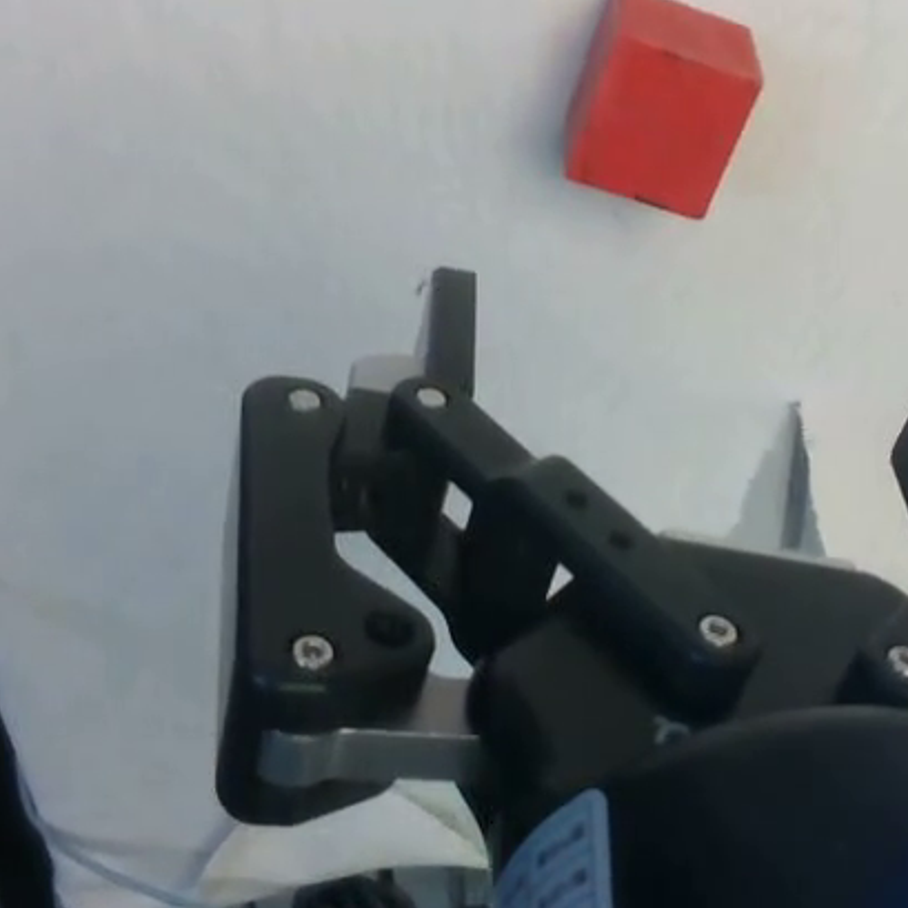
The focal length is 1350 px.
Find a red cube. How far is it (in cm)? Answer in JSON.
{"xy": [660, 103], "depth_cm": 42.3}
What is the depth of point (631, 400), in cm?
55.2
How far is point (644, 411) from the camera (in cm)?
55.4
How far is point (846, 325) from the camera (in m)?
0.53
